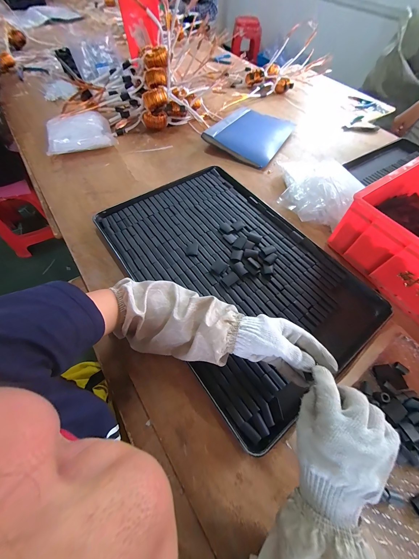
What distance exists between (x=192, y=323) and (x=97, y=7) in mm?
2705

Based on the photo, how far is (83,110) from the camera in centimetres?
74.9

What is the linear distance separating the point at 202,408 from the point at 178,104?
930mm

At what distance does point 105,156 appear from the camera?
0.685 metres

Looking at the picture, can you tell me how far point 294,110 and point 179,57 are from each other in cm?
50.9

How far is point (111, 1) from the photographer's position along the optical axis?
1659mm

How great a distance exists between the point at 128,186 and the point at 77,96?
48.6 cm

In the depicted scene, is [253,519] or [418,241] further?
[418,241]

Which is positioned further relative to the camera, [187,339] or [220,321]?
[187,339]

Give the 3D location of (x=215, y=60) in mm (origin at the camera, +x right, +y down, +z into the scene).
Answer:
(31, -1119, 1081)

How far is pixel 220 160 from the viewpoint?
698 millimetres

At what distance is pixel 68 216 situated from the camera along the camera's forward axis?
1.829 feet

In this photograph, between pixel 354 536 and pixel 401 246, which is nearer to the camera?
pixel 354 536

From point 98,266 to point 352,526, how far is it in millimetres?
553

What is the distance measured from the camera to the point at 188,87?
0.852 meters

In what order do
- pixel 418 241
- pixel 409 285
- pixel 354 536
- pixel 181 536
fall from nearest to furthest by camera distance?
pixel 354 536
pixel 181 536
pixel 418 241
pixel 409 285

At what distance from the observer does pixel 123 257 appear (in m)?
0.473

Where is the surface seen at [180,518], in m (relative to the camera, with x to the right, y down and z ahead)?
(-0.040, 0.332, 0.294)

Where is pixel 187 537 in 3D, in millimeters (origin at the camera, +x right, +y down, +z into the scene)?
(-29, 347, 285)

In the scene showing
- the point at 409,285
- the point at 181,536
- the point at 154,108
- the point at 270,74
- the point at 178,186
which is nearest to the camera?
the point at 181,536

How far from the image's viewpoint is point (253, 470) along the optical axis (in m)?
0.311

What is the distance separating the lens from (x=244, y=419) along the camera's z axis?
332 mm

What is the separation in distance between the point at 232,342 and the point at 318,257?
320mm
